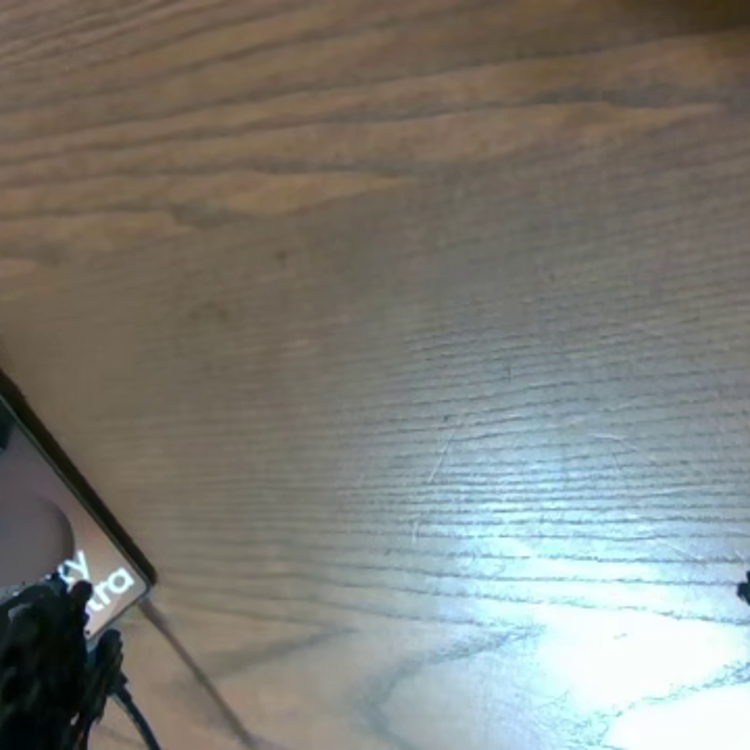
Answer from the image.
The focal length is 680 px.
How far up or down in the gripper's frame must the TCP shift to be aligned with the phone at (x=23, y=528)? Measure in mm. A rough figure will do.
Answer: 127 mm down.
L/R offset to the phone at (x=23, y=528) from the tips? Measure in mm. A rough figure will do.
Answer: 176 mm to the left.
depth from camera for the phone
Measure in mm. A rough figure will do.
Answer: Approximately 316 mm.
